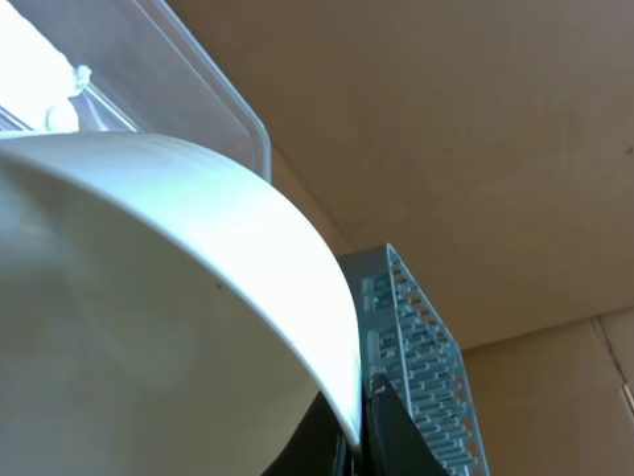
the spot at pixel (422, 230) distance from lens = 85 centimeters
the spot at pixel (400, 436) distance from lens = 6 centimeters
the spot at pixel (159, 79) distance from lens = 37 centimeters
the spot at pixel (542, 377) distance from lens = 117 centimeters
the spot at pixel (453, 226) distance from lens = 84 centimeters
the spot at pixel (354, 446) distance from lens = 7 centimeters
